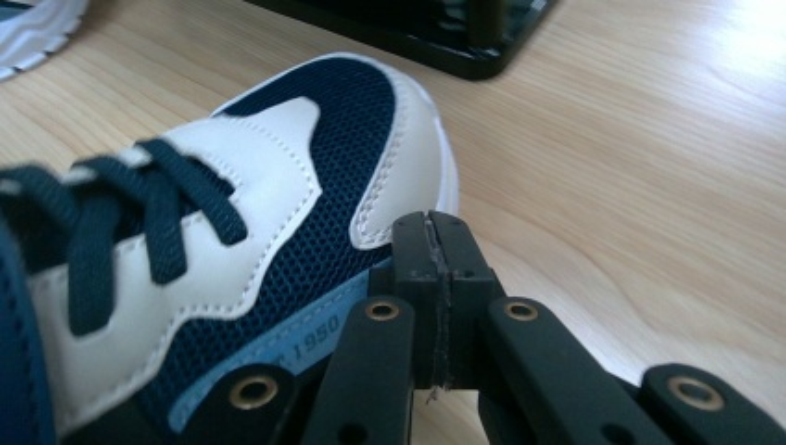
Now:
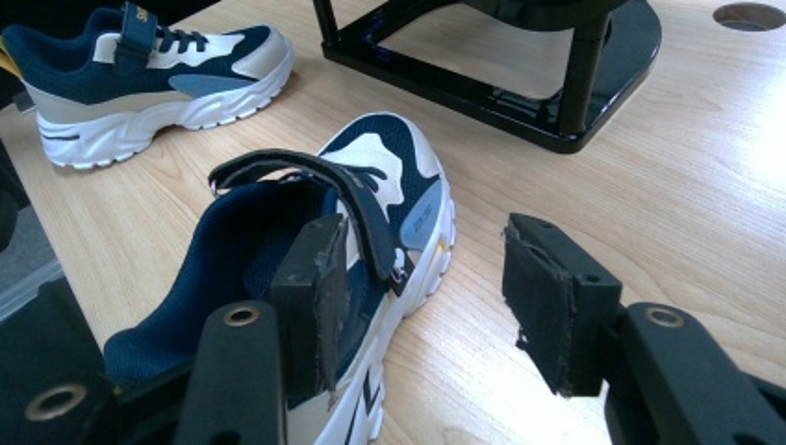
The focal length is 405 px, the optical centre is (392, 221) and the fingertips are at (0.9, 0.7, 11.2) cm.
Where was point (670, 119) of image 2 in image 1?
[635, 12]
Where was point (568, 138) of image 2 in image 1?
[483, 54]
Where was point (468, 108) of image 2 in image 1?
[340, 24]
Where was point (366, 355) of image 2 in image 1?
out of view
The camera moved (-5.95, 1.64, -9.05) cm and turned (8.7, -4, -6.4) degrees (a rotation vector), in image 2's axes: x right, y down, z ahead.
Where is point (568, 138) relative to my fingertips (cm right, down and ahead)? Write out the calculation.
Same point in image 1: (483, 54)
Lens distortion: small
Corrected for the turn = (483, 54) rotated by (-8.7, 4, 6.4) degrees = (522, 132)
Parallax in x = 522 - 568 = -46 px
Pixels from centre = 522 - 392 = 130 px
Depth = (focal length * move right - pixels from centre * move ahead) / parallax = (405 * (-5.95) - 130 * (-9.05)) / (-46) = (-2409.75 - (-1176.5)) / (-46) = -1233.25 / (-46) = 26.8 cm
Right of the camera = (x - centre x) * depth / focal length = (568 - 392) * 26.8 / 405 = 11.6 cm
Down from the camera = (y - centre y) * depth / focal length = (138 - 221) * 26.8 / 405 = -5.5 cm
From the fingertips = (right, down, depth) - fingertips = (11.6, -5.5, 26.8) - (0.9, 0.7, 11.2) = (10.7, -6.2, 15.6) cm
Is that point where the fingertips would close? no
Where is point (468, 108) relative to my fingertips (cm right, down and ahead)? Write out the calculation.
Same point in image 1: (340, 24)
Lens distortion: small
Corrected for the turn = (340, 24) rotated by (-8.7, 4, 6.4) degrees = (388, 93)
Parallax in x = 388 - 468 = -80 px
Pixels from centre = 388 - 392 = -4 px
Depth = (focal length * move right - pixels from centre * move ahead) / parallax = (405 * (-5.95) - (-4) * (-9.05)) / (-80) = (-2409.75 - 36.2) / (-80) = -2445.95 / (-80) = 30.6 cm
Right of the camera = (x - centre x) * depth / focal length = (468 - 392) * 30.6 / 405 = 5.7 cm
Down from the camera = (y - centre y) * depth / focal length = (108 - 221) * 30.6 / 405 = -8.5 cm
From the fingertips = (right, down, depth) - fingertips = (5.7, -8.5, 30.6) - (0.9, 0.7, 11.2) = (4.8, -9.2, 19.4) cm
Is that point where the fingertips would close? no
